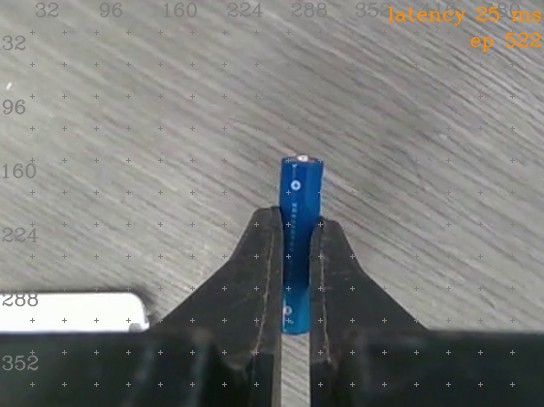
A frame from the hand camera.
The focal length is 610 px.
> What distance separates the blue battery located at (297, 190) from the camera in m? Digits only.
0.142
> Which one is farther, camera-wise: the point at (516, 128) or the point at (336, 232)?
point at (516, 128)
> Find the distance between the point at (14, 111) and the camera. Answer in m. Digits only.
0.197
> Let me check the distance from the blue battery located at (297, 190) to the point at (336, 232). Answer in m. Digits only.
0.017
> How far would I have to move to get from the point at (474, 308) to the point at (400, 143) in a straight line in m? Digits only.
0.060
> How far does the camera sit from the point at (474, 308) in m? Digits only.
0.200
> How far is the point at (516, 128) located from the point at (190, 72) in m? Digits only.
0.107
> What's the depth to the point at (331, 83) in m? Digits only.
0.193
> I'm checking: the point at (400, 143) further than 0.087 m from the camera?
Yes
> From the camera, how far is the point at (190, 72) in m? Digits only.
0.194
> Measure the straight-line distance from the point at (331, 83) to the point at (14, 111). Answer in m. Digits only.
0.101
